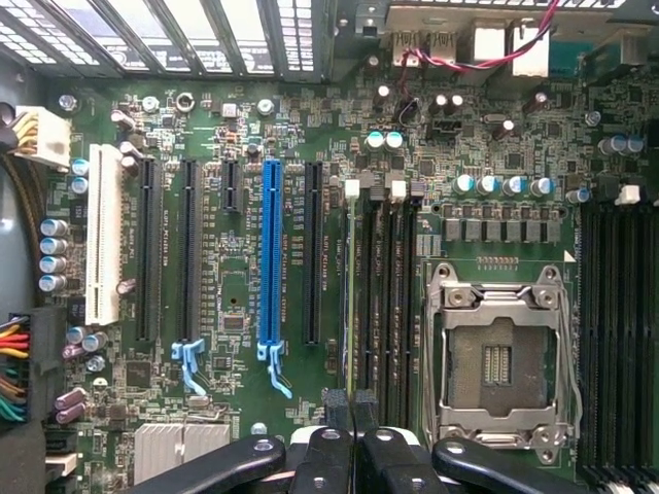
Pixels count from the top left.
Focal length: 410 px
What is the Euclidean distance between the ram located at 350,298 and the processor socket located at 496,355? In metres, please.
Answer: 0.082 m.
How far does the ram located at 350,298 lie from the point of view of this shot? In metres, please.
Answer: 0.205 m.
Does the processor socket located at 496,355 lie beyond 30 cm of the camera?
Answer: No.
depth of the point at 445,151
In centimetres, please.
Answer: 21.2 cm.
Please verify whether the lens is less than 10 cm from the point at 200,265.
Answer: No.
